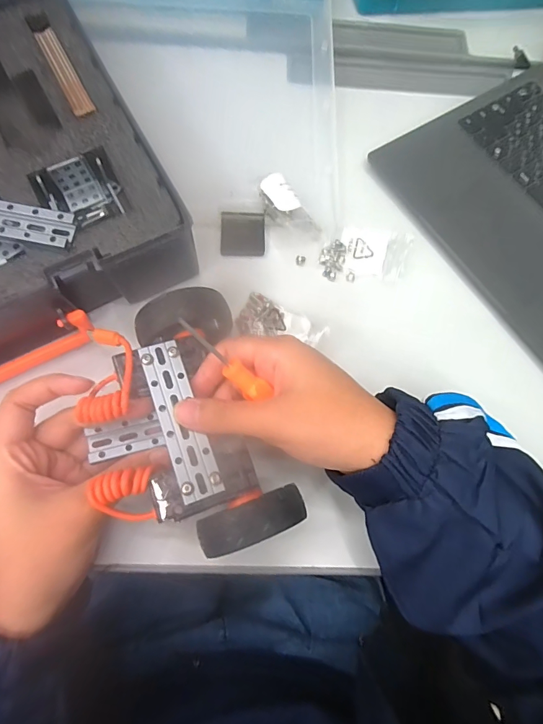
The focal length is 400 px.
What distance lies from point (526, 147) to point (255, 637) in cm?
52.2

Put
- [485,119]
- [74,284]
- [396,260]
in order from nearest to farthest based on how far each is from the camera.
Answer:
[74,284] → [396,260] → [485,119]

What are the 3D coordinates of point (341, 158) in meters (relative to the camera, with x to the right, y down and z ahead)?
(0.066, -0.190, 0.374)

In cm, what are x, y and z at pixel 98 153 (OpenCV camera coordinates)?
(-11.8, -14.3, 27.4)

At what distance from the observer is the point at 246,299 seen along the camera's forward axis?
32.6cm

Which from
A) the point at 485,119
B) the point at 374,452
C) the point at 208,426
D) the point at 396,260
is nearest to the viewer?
the point at 374,452

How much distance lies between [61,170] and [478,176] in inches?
13.73

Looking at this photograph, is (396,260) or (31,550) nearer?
(31,550)

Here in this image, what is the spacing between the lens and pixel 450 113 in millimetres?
388

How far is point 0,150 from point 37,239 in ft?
0.25

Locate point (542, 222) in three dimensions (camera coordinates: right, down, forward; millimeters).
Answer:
(239, -123, 353)

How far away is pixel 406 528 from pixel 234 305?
19.9cm

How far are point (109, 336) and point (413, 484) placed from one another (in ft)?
0.65

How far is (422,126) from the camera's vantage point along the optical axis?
15.11 inches

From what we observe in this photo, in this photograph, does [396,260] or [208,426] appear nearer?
[208,426]

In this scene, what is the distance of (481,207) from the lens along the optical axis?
360 millimetres

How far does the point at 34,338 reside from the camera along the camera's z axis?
0.29m

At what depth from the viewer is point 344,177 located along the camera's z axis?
0.37 metres

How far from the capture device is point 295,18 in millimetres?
408

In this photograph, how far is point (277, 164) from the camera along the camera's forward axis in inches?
14.41

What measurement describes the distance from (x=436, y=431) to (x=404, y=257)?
0.569 ft

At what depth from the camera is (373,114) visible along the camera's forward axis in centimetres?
39.4

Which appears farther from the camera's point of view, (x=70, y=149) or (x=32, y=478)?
(x=70, y=149)
